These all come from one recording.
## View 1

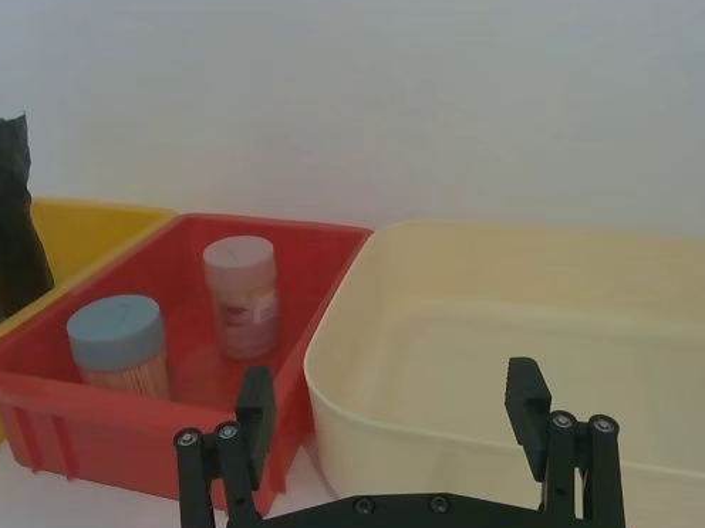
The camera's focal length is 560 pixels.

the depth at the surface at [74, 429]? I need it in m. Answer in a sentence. Seen from the camera, the surface at [74, 429] lies at a depth of 0.292 m.
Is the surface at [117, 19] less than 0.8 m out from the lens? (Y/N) Y
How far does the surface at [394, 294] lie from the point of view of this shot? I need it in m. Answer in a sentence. The camera sees the surface at [394, 294] at a depth of 0.459 m.
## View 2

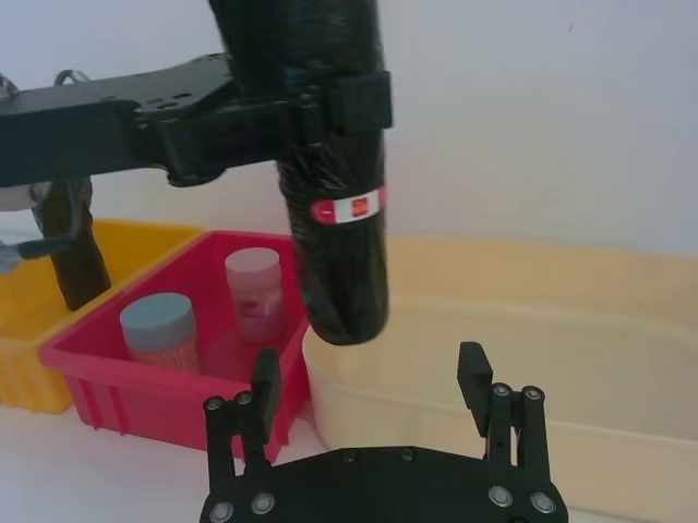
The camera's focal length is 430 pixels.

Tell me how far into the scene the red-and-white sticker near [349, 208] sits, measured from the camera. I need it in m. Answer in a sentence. The picture puts the red-and-white sticker near [349, 208] at a depth of 0.168 m.
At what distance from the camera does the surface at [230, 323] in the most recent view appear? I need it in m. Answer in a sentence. The camera's distance to the surface at [230, 323] in the most recent view comes out to 0.433 m.
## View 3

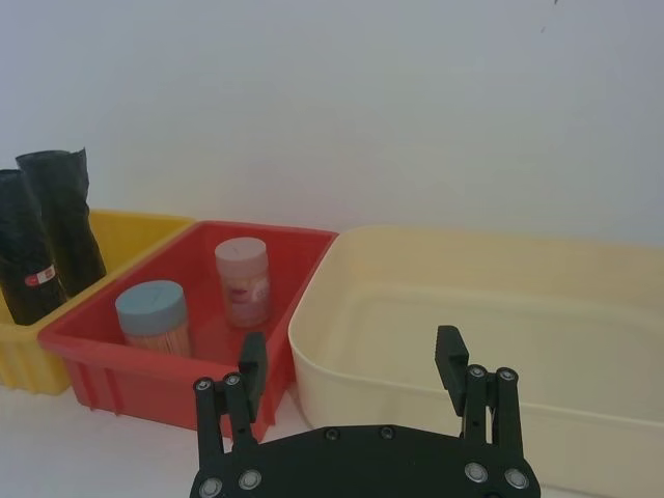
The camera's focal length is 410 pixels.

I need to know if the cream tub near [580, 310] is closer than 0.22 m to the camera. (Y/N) N
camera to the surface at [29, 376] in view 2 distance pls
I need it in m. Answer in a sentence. Measured from the camera, the surface at [29, 376] in view 2 is 0.308 m away.
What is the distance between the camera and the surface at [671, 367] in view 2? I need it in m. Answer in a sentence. The surface at [671, 367] in view 2 is at a depth of 0.380 m.
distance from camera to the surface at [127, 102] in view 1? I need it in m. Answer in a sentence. The camera sees the surface at [127, 102] in view 1 at a depth of 0.535 m.
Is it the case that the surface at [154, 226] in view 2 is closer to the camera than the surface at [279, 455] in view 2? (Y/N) N
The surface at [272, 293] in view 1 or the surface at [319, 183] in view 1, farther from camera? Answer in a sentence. Comparing the surface at [272, 293] in view 1 with the surface at [319, 183] in view 1, the object at greater depth is the surface at [319, 183] in view 1.
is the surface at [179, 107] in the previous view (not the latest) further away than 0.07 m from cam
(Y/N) Y
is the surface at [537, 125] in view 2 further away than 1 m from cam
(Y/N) N
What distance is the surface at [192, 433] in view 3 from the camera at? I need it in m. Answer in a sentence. The depth of the surface at [192, 433] in view 3 is 0.299 m.
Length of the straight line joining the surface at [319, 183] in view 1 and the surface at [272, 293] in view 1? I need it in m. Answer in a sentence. Going straight from the surface at [319, 183] in view 1 to the surface at [272, 293] in view 1 covers 0.161 m.
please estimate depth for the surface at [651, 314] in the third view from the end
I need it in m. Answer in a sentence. From the lens, the surface at [651, 314] in the third view from the end is about 0.437 m away.
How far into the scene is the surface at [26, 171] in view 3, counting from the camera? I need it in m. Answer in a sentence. From where the picture was taken, the surface at [26, 171] in view 3 is about 0.388 m away.
